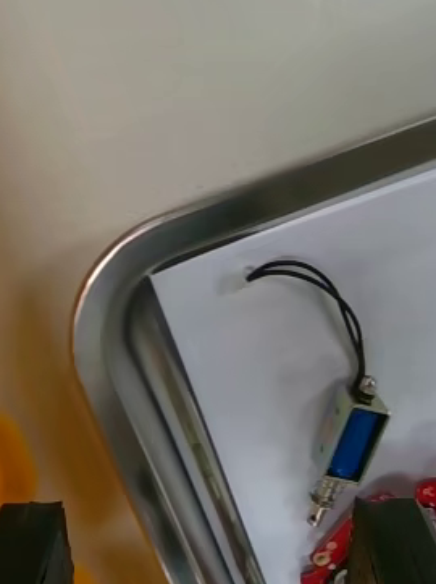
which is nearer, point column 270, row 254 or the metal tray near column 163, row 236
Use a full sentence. Between point column 270, row 254 and the metal tray near column 163, row 236, the one closer to the camera is the metal tray near column 163, row 236.
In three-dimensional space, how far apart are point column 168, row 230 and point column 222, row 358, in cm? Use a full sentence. The vector from point column 168, row 230 to point column 222, row 358 has a length of 6 centimeters.
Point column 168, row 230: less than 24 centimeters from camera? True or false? true
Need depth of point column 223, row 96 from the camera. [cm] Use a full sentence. In camera coordinates, point column 223, row 96 has a depth of 20 centimeters.
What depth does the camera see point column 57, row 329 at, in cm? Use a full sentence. The range from the camera to point column 57, row 329 is 21 centimeters.
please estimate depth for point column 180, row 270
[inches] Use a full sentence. Point column 180, row 270 has a depth from the camera of 8 inches.
